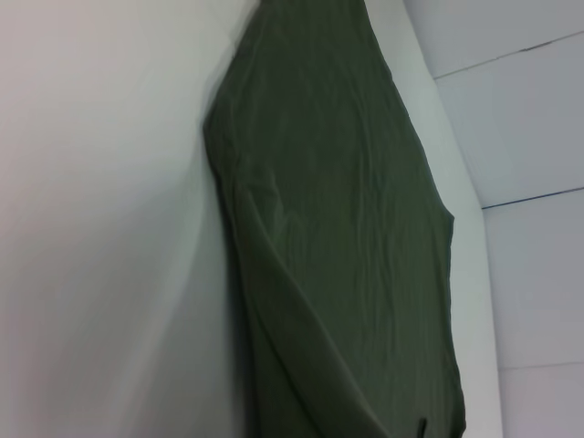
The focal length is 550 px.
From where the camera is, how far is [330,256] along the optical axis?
0.425m

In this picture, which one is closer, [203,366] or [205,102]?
[203,366]

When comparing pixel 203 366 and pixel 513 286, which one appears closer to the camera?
pixel 203 366

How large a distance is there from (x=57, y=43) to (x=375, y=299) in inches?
13.76

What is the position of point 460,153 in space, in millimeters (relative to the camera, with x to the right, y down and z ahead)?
(345, -136, 1107)

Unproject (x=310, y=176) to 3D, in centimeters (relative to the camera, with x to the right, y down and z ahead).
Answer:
(1.9, -3.5, 42.3)

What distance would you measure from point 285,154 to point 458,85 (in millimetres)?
706

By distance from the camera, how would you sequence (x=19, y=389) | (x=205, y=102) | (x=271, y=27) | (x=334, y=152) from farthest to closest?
(x=334, y=152), (x=271, y=27), (x=205, y=102), (x=19, y=389)

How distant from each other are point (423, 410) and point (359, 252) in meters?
0.187

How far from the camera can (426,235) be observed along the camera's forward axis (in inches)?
28.36

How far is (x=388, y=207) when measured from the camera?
0.592 meters

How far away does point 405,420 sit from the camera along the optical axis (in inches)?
19.68

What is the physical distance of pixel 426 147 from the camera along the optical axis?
834 millimetres

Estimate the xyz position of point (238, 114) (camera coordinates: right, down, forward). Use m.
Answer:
(-0.029, -0.065, 0.336)

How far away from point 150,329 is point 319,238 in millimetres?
195

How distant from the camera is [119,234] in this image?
9.31 inches

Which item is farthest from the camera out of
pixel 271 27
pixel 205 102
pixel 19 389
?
pixel 271 27

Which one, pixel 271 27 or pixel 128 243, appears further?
pixel 271 27

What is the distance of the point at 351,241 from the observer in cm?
47.3

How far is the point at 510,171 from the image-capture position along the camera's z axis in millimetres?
1112

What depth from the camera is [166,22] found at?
30.1 centimetres

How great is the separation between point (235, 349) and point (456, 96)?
0.846 m

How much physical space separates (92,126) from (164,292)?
0.260 ft
